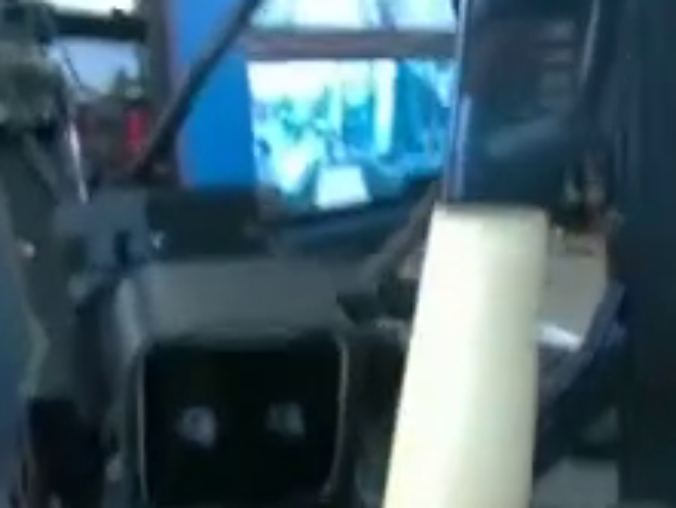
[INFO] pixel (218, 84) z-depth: 86.8 centimetres.
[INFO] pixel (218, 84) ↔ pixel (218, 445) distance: 70.7 centimetres.
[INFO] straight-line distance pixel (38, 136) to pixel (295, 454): 25.9 centimetres.
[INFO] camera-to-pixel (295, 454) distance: 19.7 centimetres.
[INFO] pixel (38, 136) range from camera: 41.0 centimetres.
